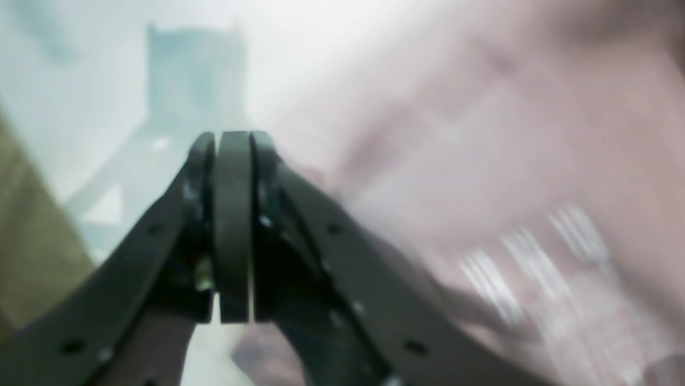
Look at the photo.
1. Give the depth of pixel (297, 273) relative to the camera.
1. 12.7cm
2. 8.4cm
2. 8.4cm
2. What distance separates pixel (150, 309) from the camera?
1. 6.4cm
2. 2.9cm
1. 6.4cm
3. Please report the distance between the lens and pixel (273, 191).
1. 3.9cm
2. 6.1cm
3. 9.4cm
3. 9.4cm
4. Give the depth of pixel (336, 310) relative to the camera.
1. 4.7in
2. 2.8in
2. 2.8in
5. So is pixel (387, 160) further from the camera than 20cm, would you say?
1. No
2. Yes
1. No
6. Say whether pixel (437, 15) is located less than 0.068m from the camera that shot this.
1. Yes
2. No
2. No
